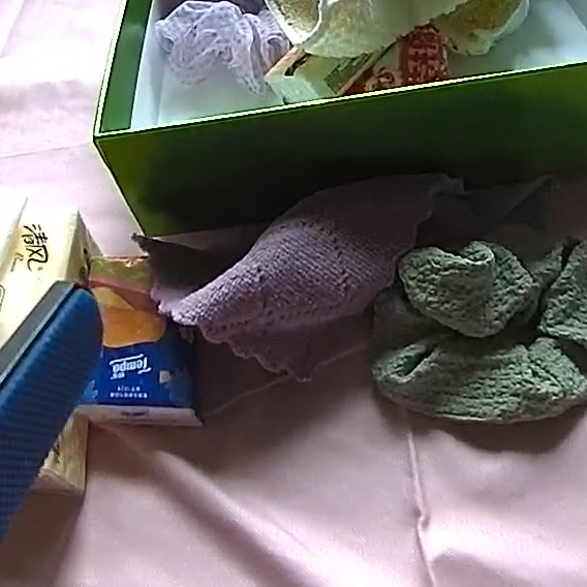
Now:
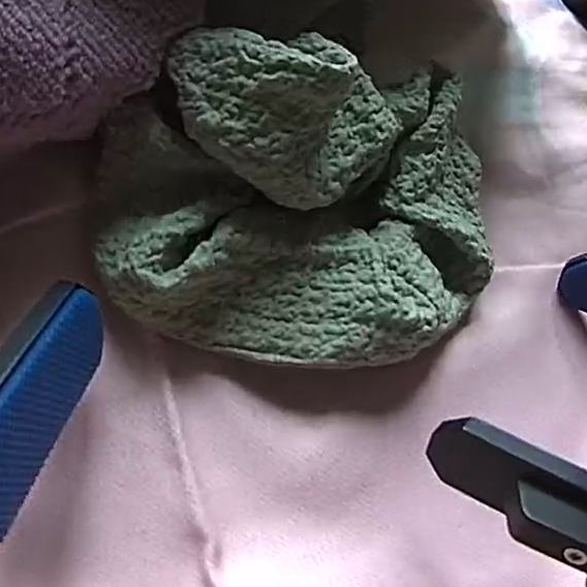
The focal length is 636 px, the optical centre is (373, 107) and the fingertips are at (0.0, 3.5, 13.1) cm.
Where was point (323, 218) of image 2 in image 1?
[496, 340]
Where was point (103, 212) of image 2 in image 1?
[376, 348]
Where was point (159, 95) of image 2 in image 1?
[397, 287]
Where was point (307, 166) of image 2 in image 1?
[476, 314]
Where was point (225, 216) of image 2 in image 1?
[437, 345]
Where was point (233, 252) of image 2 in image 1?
[441, 363]
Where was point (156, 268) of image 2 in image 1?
[399, 373]
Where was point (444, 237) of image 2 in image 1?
[577, 344]
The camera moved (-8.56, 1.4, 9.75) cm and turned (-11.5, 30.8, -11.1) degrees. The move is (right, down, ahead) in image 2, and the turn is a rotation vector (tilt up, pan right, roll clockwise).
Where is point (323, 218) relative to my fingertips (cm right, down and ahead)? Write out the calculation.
In image 1: (496, 340)
Lens distortion: noticeable, but triangulation still works here
Without the rotation = (496, 340) rotated by (11.5, -30.8, 11.1) degrees = (111, 196)
Parallax in x = 111 − 323 = -212 px
Pixels from centre = 111 − 373 = -262 px
Depth = (focal length × move right − pixels from centre × move ahead) ÷ parallax = (636 × (-8.56) − (-262) × 9.75) ÷ (-212) = (-5444.16 − (-2554.5)) ÷ (-212) = -2889.66 ÷ (-212) = 13.6 cm
Right of the camera = (x − centre x) × depth ÷ focal length = (323 − 373) × 13.6 ÷ 636 = -1.1 cm
Down from the camera = (y − centre y) × depth ÷ focal length = (218 − 107) × 13.6 ÷ 636 = 2.4 cm
From the fingertips = (right, down, depth) − fingertips = (-1.1, 2.4, 13.6) − (0.0, 3.5, 13.1) = (-1.1, -1.1, 0.5) cm
Would the fingertips close on that exact spot? maybe
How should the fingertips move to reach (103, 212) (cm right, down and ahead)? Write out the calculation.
In image 1: (376, 348)
Lens distortion: too large to triangulate
Depth by eye ≈ 12.4 cm
Right of the camera ≈ -5.7 cm
Down from the camera ≈ 2.2 cm
From the fingertips = (right, down, depth) − fingertips = (-5.7, 2.2, 12.4) − (0.0, 3.5, 13.1) = (-5.7, -1.3, -0.7) cm
Would the fingertips close on that exact spot? no
